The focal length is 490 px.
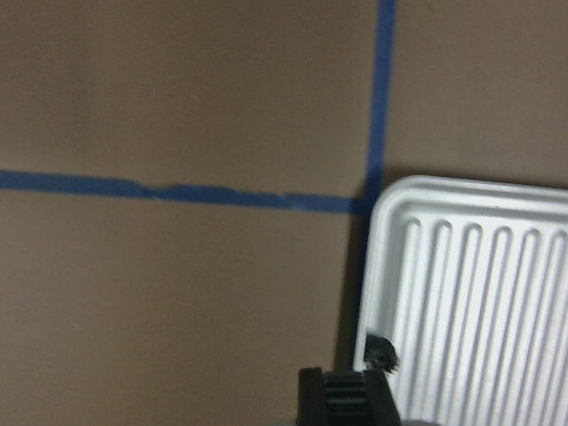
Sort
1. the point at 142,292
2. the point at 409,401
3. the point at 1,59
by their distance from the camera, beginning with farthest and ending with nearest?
the point at 409,401 > the point at 142,292 > the point at 1,59

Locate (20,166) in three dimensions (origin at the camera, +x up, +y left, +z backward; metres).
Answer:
(0.024, 0.140, -0.266)

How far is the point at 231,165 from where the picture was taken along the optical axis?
0.278 metres

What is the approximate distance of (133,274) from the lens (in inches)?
11.21

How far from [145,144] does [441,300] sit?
0.203m

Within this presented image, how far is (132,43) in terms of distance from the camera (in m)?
0.260

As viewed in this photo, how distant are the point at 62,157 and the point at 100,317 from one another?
0.308 feet

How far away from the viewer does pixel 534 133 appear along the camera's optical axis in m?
0.293

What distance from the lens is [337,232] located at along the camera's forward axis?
0.293 meters

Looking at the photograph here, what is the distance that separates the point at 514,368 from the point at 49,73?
33.6 centimetres

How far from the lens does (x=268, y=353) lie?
11.97 inches

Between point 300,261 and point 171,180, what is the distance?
0.088 metres

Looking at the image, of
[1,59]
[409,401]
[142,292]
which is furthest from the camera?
[409,401]

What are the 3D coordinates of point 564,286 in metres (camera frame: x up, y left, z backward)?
(-0.049, -0.186, -0.314)

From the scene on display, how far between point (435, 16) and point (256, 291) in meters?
0.189

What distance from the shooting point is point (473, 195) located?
293 mm

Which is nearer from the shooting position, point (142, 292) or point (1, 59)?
point (1, 59)

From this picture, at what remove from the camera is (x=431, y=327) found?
30.9 cm

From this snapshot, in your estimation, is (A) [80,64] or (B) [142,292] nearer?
(A) [80,64]

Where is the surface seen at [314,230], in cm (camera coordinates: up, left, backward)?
(-1.1, -1.9, -29.1)

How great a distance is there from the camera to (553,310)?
317mm

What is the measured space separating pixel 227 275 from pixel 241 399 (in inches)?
3.27

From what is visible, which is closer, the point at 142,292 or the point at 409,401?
the point at 142,292
